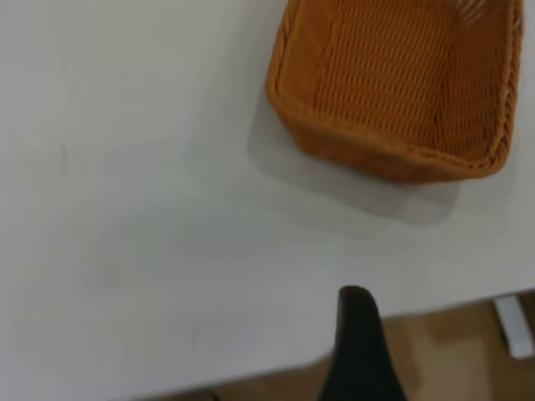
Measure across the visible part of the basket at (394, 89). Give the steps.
Real size ≈ 20.2 cm
Edge pixels: (267, 91), (516, 91)
Apparent size = 516 - 267 = 249 px
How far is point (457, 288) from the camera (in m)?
0.44
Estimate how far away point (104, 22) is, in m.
0.54
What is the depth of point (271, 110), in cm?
50.8
